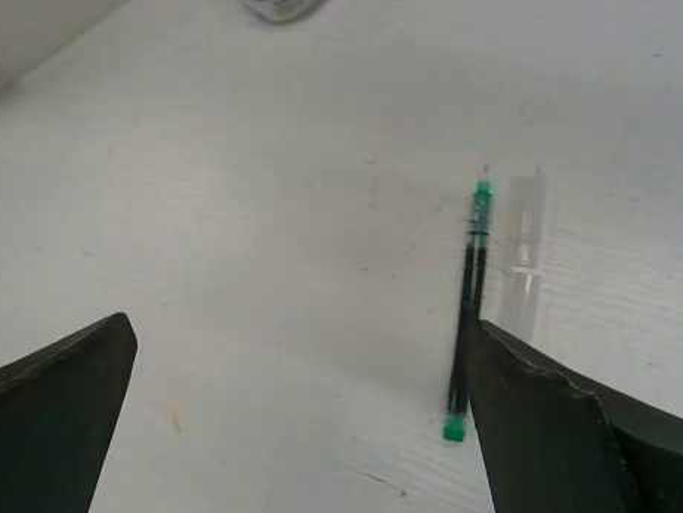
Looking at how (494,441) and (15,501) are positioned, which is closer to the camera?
(15,501)

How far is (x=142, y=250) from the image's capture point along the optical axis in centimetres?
31.7

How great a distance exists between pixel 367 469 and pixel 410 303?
7.9 cm

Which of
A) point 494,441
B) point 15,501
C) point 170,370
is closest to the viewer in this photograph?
point 15,501

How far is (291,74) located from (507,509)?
0.25 m

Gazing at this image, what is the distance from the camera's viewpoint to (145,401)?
30.4cm

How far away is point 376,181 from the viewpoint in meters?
0.28

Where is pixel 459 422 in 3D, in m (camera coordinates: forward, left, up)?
(0.253, -0.051, -0.072)

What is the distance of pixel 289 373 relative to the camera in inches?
11.16

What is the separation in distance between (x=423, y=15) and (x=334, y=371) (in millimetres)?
180

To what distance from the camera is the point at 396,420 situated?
0.27m

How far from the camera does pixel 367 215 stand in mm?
283

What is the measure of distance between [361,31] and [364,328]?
0.15 metres

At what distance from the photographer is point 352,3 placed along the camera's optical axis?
30.1 centimetres

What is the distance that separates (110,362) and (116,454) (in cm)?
20.2

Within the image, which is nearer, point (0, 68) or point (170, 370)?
point (170, 370)

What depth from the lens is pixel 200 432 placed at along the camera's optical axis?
29.2cm

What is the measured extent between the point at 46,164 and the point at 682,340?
34.7 cm

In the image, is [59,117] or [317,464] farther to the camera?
[59,117]

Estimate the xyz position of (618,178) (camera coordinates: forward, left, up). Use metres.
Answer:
(0.253, -0.119, 0.034)

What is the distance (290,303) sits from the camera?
0.945ft

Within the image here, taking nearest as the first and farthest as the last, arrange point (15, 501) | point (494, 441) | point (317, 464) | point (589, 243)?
point (15, 501)
point (494, 441)
point (589, 243)
point (317, 464)

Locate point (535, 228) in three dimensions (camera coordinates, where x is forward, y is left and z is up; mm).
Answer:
(260, -86, 12)
